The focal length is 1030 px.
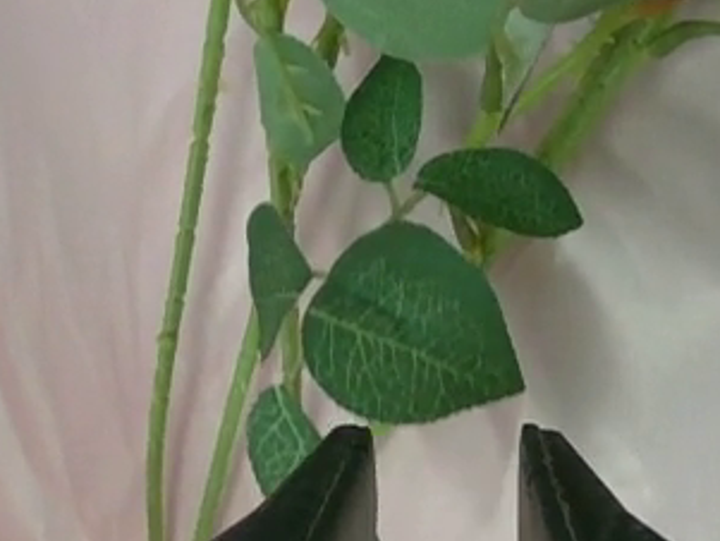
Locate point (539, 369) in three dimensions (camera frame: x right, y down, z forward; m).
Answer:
(0.038, 0.021, 0.214)

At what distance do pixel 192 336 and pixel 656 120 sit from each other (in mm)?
174

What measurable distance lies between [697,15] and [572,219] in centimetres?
4.5

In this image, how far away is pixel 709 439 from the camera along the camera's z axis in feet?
0.61

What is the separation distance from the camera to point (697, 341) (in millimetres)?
184

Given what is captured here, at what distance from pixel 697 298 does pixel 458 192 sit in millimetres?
53

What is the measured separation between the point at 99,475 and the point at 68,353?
0.150 ft

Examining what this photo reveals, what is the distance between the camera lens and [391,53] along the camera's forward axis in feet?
0.62

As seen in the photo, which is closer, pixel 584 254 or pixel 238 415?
pixel 584 254

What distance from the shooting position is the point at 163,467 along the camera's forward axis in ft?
1.10

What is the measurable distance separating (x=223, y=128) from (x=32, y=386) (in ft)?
0.56

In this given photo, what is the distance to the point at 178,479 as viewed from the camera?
33.9 cm

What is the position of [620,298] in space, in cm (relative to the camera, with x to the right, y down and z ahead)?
(5.1, 0.5, 19.5)

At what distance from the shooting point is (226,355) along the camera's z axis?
0.993 feet

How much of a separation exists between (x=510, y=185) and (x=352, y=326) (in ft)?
0.11

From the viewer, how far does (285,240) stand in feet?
0.60

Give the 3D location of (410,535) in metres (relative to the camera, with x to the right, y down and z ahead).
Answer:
(0.013, 0.067, 0.256)

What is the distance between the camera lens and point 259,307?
0.610ft

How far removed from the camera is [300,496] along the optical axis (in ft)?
0.35
